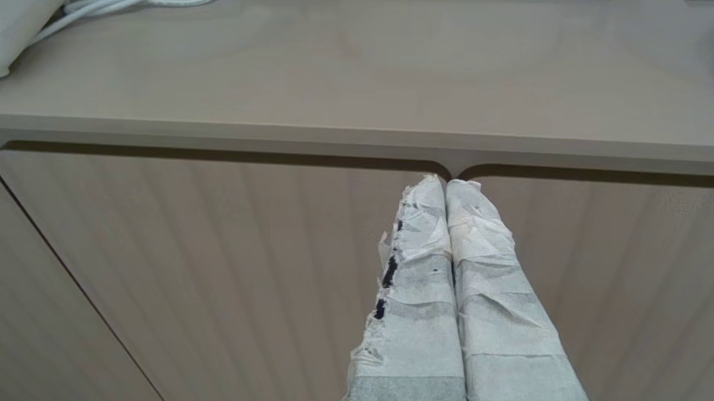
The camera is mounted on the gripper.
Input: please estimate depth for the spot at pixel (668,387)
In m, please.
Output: 0.563 m.
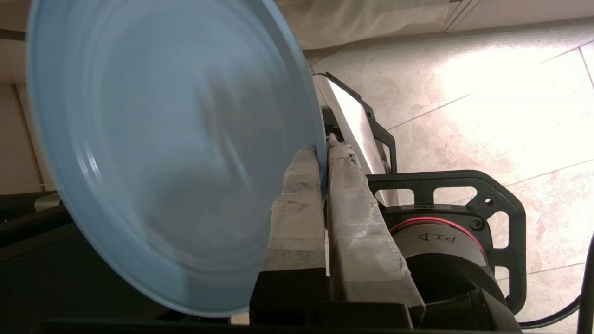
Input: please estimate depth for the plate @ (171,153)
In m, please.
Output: 0.210 m.
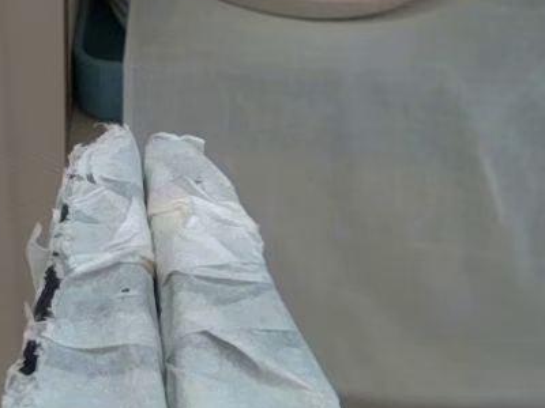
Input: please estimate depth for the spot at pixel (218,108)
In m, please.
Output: 0.501 m.
